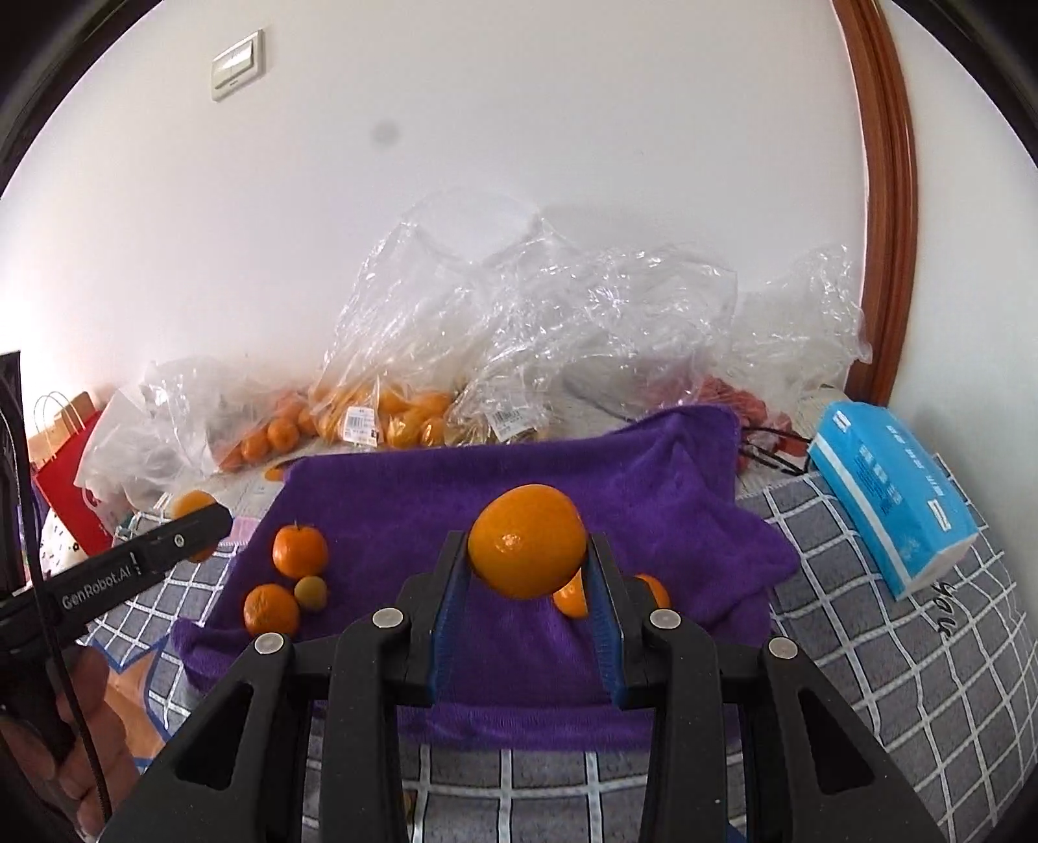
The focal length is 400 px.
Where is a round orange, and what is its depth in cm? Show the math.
Pixel: (527, 543)
Opposite edges: (487, 584), (571, 500)
Span in the image = sqrt((571 - 487)^2 + (584 - 500)^2) = 119 px
Actual span ≈ 3.3 cm
Distance from the camera = focal length * actual span / span in the image = 400 * 3.3 / 119 = 11.1 cm
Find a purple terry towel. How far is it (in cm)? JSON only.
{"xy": [654, 484], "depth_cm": 28.2}
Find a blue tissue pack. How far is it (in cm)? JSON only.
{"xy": [867, 460], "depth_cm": 20.8}
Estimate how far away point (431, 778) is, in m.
0.145
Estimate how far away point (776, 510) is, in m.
0.255
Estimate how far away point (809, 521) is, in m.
0.236
